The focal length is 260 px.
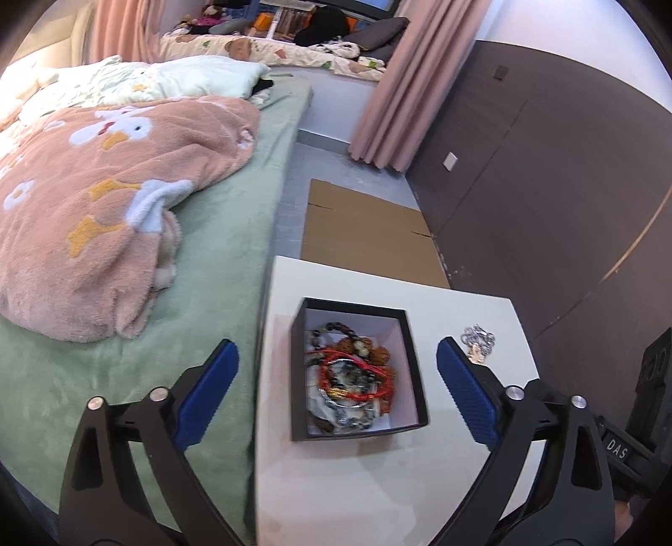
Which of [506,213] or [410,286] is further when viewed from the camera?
[506,213]

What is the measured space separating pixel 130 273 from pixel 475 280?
3.649 ft

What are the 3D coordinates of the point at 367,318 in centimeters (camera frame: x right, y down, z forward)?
(3.1, 4.7, 24.6)

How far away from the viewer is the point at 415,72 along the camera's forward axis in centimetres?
113.5

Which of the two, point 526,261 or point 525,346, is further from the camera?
point 526,261

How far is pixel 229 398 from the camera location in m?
0.20

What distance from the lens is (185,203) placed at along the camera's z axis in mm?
328

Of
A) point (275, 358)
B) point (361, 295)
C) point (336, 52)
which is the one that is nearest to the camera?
point (275, 358)

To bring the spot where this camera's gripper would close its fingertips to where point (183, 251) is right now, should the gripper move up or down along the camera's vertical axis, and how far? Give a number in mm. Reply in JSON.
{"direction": "up", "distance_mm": 56}

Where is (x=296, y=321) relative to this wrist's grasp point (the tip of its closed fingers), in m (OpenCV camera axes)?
(-0.036, 0.013, 0.102)

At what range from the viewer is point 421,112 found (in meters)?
1.35

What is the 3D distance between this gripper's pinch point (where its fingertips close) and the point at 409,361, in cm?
12.5

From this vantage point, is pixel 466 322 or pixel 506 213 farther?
pixel 506 213

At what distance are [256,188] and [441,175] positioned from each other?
1.26 m

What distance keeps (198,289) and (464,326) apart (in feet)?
1.19

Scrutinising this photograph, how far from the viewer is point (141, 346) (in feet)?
0.62

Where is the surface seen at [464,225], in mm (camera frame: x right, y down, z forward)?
(607, -210, 1108)

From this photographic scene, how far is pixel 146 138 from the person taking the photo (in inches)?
10.61

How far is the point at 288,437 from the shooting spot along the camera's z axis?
0.19m

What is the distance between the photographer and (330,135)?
1605 millimetres

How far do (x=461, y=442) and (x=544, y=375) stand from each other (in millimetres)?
614

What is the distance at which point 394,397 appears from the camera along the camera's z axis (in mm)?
226

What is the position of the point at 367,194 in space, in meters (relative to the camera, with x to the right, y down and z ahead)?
(0.180, -0.430, 1.428)

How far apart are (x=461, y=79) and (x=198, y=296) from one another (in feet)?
5.90

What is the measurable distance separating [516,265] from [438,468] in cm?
82.7

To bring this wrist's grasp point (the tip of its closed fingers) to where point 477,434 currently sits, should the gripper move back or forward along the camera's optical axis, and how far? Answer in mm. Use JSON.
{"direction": "back", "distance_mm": 65}

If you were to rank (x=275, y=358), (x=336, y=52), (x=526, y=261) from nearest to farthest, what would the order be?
(x=275, y=358), (x=526, y=261), (x=336, y=52)
